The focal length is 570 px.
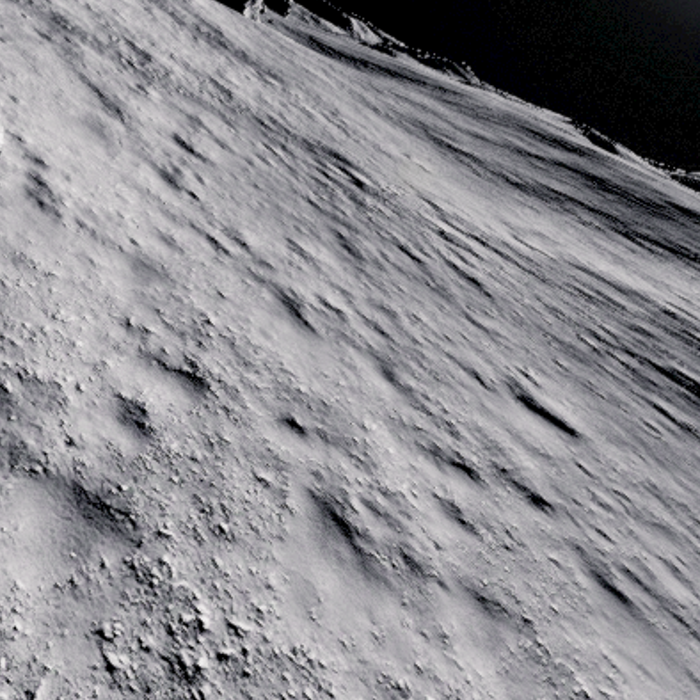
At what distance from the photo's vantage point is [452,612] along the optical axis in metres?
6.22

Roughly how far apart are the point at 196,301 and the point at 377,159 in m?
20.1

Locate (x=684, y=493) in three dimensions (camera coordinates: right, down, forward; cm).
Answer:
(636, 263, 1191)

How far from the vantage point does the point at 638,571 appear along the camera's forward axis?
8794 mm

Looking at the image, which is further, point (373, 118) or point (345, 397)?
point (373, 118)

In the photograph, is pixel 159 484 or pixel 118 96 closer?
pixel 159 484

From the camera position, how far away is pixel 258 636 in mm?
4744

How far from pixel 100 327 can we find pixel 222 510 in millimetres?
2585

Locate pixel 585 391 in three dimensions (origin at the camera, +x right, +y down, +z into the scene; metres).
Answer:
(5.36, 0.86, 13.82)

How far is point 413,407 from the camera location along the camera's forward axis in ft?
29.8

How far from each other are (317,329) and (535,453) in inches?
165

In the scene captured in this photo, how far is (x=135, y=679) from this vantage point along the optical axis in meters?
3.99

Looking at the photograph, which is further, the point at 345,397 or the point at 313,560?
the point at 345,397

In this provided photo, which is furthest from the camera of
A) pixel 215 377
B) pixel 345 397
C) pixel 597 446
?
pixel 597 446

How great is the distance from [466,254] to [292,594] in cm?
1539

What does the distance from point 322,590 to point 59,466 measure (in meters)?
2.58

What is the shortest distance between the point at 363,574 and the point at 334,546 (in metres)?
0.37

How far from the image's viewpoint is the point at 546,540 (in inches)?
321

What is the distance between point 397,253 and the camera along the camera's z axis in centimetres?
1520

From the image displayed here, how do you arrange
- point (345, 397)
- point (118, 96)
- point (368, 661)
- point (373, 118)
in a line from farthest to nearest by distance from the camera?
point (373, 118)
point (118, 96)
point (345, 397)
point (368, 661)

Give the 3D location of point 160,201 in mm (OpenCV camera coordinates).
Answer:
(-3457, -2720, 9849)

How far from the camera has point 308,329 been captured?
9.19 meters

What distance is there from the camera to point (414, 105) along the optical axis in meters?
51.3
